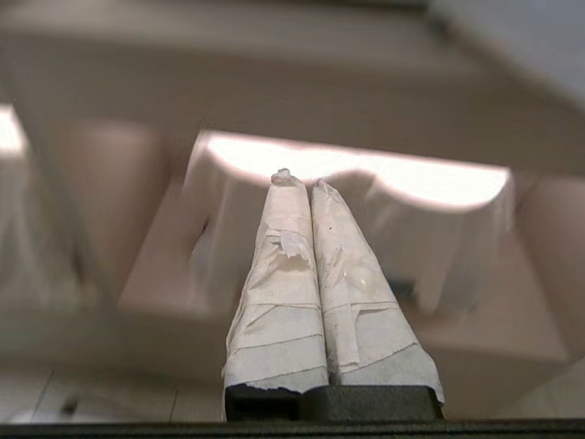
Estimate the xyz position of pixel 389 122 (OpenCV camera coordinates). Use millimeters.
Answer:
(96, -97, 398)

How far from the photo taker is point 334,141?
0.42 m

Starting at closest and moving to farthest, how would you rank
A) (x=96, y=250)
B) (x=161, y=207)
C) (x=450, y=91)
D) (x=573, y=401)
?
(x=450, y=91)
(x=96, y=250)
(x=161, y=207)
(x=573, y=401)

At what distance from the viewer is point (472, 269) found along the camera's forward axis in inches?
27.12

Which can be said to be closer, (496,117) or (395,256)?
(496,117)

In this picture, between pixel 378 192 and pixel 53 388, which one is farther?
pixel 53 388

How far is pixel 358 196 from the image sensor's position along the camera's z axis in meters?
0.64

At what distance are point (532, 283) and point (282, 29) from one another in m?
0.77

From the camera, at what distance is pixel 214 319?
73.8cm

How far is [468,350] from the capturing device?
74.7 centimetres

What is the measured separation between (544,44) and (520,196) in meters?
0.74

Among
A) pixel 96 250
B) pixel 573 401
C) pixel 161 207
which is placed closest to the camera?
pixel 96 250

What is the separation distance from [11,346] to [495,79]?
110.4 cm

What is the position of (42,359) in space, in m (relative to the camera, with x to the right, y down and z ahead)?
(-0.628, 0.352, 0.956)

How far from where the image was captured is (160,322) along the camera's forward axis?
2.497 feet

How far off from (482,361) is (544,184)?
1.324ft

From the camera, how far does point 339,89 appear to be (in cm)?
37.3

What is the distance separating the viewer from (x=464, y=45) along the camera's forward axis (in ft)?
1.27

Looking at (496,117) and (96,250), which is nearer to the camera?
(496,117)

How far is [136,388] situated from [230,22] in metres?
0.96

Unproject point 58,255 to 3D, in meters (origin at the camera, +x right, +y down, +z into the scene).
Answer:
(-0.434, 0.067, 0.707)

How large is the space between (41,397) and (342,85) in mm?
1086

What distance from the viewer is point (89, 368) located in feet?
3.21
